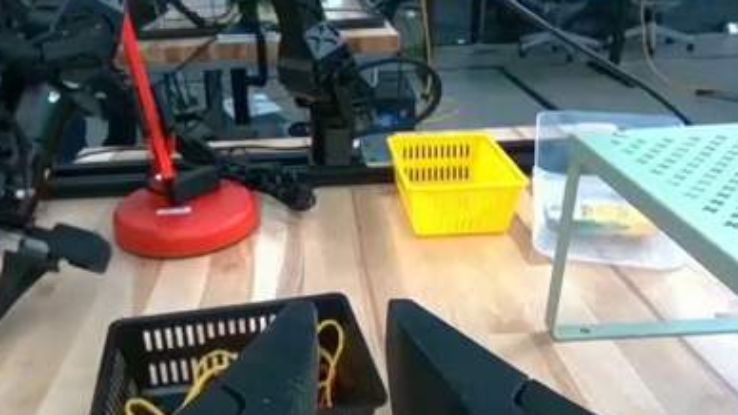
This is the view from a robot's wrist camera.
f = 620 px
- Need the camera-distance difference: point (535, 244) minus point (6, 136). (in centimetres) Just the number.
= 14.9
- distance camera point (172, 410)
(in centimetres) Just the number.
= 38.1
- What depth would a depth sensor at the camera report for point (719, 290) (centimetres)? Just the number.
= 52.6
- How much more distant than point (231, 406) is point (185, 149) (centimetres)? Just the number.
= 59.6
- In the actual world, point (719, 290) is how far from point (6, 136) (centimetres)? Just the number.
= 57.3
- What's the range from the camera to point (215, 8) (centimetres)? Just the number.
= 177.6
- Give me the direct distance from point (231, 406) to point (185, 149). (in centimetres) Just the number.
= 63.0
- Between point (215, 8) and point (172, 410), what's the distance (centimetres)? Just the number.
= 159.4
